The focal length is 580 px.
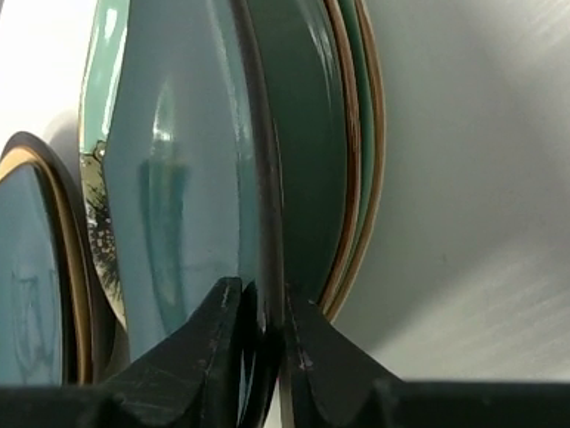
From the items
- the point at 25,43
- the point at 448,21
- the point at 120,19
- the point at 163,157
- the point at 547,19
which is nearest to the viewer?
the point at 547,19

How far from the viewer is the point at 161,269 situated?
22.1 centimetres

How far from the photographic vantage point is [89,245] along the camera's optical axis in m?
0.315

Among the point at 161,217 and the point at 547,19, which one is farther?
the point at 161,217

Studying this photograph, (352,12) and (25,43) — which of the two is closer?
(352,12)

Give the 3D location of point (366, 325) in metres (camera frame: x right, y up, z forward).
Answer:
(0.028, -0.038, 0.200)

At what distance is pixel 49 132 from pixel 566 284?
0.383 metres

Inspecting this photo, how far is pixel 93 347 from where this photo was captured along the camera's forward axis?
1.019 feet

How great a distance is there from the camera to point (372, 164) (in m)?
0.169

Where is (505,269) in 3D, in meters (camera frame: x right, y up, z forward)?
(0.060, -0.015, 0.161)

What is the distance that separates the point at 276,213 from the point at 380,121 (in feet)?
0.182

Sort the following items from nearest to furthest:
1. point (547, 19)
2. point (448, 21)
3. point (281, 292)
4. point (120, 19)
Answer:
point (281, 292)
point (547, 19)
point (448, 21)
point (120, 19)

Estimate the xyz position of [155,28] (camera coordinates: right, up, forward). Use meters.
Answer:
(-0.047, 0.067, 0.207)

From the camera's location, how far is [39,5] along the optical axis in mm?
433

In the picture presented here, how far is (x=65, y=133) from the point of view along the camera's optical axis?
404mm

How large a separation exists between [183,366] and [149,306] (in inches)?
5.82

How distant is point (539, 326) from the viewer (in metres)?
0.155

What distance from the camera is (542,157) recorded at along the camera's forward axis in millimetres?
151

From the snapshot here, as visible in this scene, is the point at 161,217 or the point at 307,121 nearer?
the point at 307,121

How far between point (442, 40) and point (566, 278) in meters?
0.075

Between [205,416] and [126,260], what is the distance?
186 millimetres

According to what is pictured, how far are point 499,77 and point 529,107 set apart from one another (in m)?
0.012

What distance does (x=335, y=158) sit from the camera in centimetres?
16.2
